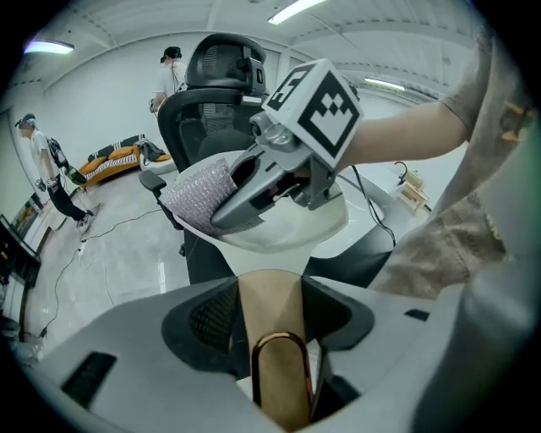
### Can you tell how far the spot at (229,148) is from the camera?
46.0 centimeters

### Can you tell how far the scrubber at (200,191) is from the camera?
12.1 centimeters

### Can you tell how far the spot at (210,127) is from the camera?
32.0 centimeters

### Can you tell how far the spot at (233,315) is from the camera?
7.4 centimeters

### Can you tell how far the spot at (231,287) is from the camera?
7.6 centimeters

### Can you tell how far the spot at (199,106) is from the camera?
24.4 centimeters

